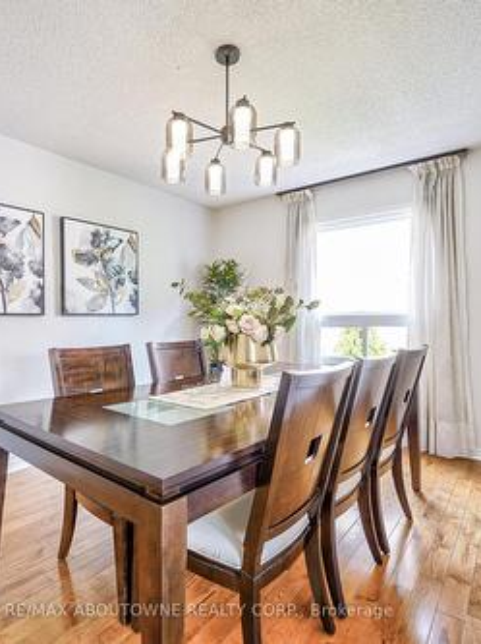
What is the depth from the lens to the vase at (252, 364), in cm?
195.8
